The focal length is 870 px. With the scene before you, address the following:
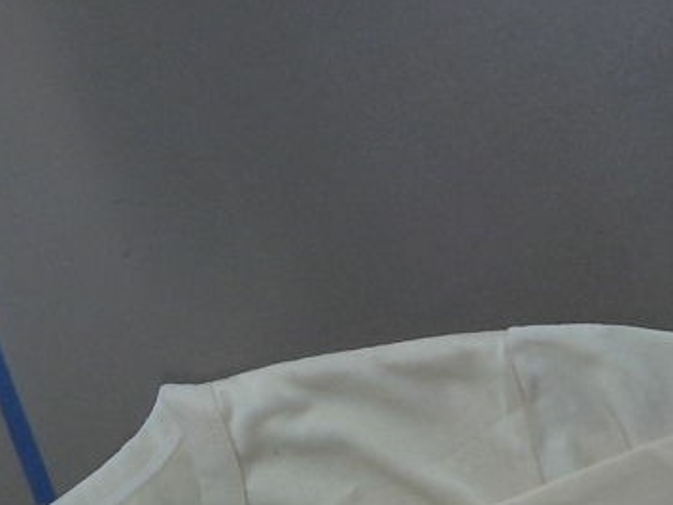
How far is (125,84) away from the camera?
355 mm

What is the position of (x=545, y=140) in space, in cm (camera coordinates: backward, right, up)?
(-28.6, 7.0, 3.7)

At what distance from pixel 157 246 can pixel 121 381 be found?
0.054m

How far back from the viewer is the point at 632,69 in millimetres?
276

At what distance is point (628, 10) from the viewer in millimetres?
277

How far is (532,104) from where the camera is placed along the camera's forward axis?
28.9 cm

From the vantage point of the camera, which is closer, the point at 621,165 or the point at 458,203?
the point at 621,165

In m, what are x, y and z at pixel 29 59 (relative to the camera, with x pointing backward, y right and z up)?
(-0.374, -0.125, 0.080)

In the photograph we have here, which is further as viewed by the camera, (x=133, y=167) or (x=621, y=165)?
(x=133, y=167)

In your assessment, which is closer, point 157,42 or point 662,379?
point 662,379

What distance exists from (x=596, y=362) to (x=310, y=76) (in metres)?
0.145

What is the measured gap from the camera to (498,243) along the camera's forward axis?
292 mm

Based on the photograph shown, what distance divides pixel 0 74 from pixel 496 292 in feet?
0.749

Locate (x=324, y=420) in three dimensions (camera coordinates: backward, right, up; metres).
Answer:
(-0.313, -0.004, -0.059)

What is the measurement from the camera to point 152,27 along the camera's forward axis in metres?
0.351

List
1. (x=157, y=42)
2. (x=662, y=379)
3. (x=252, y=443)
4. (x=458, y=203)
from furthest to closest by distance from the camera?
(x=157, y=42), (x=252, y=443), (x=458, y=203), (x=662, y=379)

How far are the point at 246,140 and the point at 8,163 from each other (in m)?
0.110

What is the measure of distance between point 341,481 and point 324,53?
15.3cm

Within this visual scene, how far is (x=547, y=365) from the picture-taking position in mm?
279

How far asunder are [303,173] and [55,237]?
11.1 cm

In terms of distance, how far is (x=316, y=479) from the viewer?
1.031ft

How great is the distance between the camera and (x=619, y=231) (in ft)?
0.904

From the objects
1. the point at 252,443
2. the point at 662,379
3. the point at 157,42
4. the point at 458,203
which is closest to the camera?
the point at 662,379
